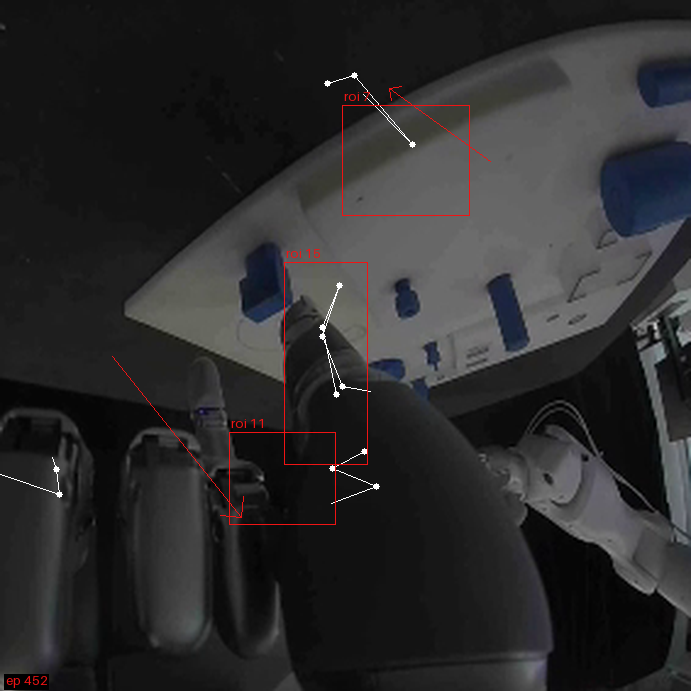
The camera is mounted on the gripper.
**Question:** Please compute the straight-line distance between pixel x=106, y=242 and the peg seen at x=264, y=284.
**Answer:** It comes to 7.7 cm.

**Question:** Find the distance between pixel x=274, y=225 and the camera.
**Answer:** Close to 14.6 cm.

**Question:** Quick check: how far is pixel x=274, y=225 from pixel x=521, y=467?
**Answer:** It comes to 46.6 cm.

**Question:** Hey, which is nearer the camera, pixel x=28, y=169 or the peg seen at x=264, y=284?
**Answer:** The closer one is pixel x=28, y=169.

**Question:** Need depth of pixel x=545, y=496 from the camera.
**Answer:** Somewhere near 42.9 cm.

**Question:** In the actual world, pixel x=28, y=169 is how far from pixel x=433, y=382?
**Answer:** Somewhere around 44.6 cm.

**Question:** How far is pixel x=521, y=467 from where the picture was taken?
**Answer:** Looks like 45.3 cm.

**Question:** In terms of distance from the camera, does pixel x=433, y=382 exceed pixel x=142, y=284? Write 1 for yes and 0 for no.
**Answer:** 1

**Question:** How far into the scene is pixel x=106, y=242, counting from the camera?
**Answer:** Maybe 12.4 cm.

